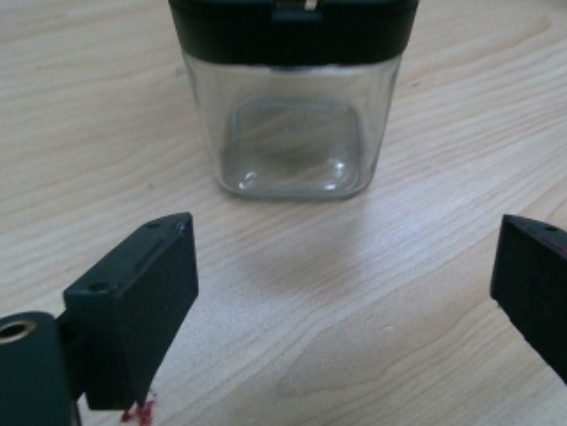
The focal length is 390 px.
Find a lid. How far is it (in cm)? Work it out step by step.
Position in the image: (287, 32)
Opposite edges: (178, 32), (408, 32)
Size in the image = 408 - 178 = 230 px
Physical size ≈ 6.7 cm
Depth = focal length * physical size / size in the image = 390 * 6.7 / 230 = 11.4 cm
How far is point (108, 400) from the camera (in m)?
0.07
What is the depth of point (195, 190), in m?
0.17
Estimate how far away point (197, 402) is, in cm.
12.1
